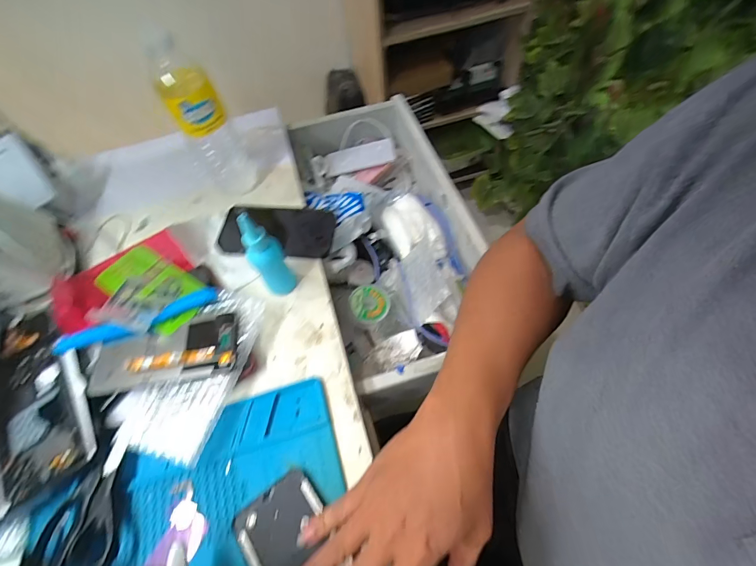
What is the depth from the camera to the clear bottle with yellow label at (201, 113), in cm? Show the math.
Edges: (150, 34), (248, 192)
Physical size parallel to the image plane ≈ 23.7 cm
Apparent size = √((248 − 150)² + (192 − 34)²) = 186 px
Focal length ≈ 380 px
Distance from the camera = focal length × physical size / apparent size = 380 × 23.7 / 186 = 48.4 cm
